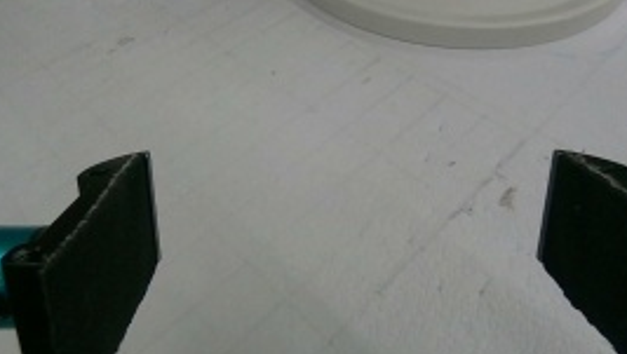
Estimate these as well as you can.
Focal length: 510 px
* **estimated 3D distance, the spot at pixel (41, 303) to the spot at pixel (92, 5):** 264 millimetres
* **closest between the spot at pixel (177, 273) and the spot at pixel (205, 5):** the spot at pixel (177, 273)
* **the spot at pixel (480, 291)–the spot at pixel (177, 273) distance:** 102 millimetres
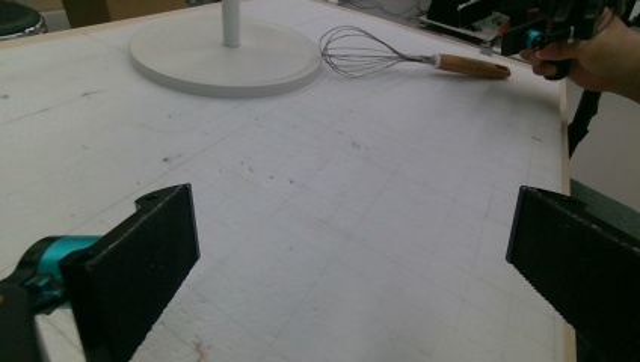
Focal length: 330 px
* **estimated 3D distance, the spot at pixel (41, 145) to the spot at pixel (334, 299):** 221 millimetres
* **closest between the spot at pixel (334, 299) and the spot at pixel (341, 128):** the spot at pixel (334, 299)
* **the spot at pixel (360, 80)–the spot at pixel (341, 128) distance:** 121 millimetres
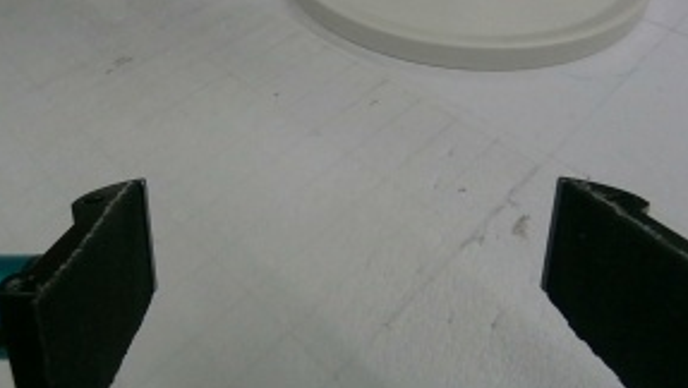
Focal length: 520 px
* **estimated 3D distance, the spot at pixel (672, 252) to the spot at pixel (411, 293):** 104 millimetres
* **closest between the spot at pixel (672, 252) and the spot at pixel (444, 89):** the spot at pixel (672, 252)
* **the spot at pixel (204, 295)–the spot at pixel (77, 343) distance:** 102 millimetres
